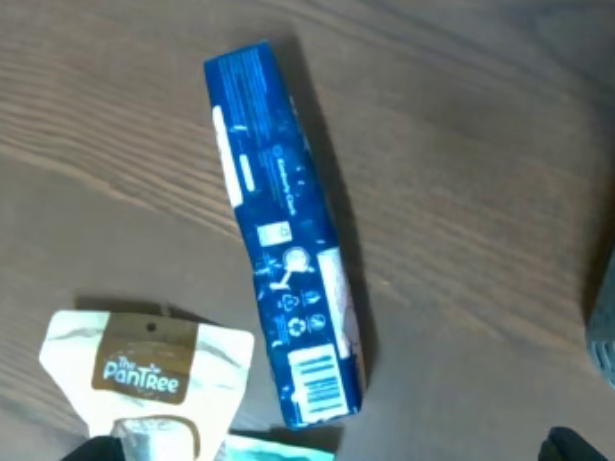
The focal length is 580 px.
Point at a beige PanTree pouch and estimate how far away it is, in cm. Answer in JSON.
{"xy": [147, 370], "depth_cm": 42.5}
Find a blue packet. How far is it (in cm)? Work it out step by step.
Pixel: (306, 310)
Endpoints: (241, 49), (332, 417)
Span in the image = √((332 - 241)² + (417 - 49)²) = 379 px
Real span ≈ 26.2 cm
Distance = focal length · real span / span in the image = 580 · 26.2 / 379 = 40.1 cm
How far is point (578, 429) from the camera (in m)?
0.425
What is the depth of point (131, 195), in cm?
48.9
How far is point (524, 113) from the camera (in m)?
0.461
